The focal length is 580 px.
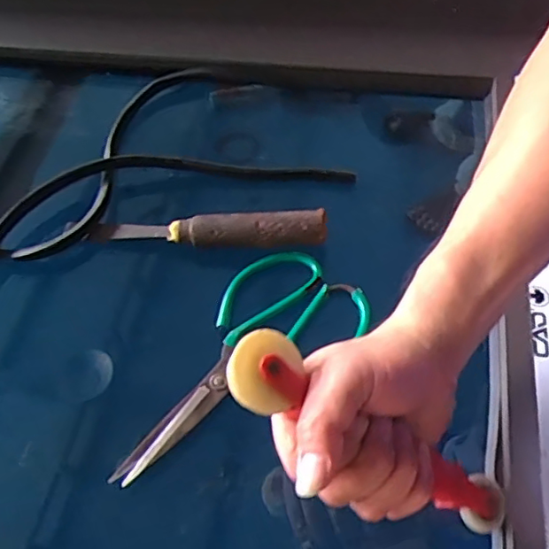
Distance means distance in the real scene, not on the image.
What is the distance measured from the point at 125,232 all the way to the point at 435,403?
11.91 inches

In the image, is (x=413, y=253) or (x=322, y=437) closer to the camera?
(x=322, y=437)

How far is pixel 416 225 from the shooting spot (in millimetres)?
1826

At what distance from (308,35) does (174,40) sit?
0.156 metres

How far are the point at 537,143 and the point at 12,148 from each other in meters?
0.514

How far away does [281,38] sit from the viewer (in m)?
0.676

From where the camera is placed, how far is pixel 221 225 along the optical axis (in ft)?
1.607

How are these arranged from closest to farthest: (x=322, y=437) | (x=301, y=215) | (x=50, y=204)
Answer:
(x=322, y=437) < (x=301, y=215) < (x=50, y=204)

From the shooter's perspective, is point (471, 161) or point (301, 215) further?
point (471, 161)

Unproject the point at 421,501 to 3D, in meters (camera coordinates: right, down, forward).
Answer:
(0.082, 0.126, 0.324)

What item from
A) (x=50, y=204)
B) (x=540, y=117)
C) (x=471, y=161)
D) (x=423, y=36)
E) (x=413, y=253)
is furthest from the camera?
(x=413, y=253)

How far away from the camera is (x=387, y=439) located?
0.315 metres

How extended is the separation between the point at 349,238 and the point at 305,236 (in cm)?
132.3

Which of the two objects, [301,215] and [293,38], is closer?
[301,215]

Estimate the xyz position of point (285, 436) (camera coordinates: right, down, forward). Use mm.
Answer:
(6, 88, 316)

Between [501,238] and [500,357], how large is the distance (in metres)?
0.116

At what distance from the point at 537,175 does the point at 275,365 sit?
184 millimetres

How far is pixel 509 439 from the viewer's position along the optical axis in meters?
0.394

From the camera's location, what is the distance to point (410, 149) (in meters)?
1.586

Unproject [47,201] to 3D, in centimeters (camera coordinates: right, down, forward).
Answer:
(-20.7, -6.7, 53.1)

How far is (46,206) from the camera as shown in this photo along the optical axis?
1.743 ft

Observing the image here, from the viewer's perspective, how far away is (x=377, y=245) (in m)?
1.825

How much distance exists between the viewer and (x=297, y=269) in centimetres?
49.1
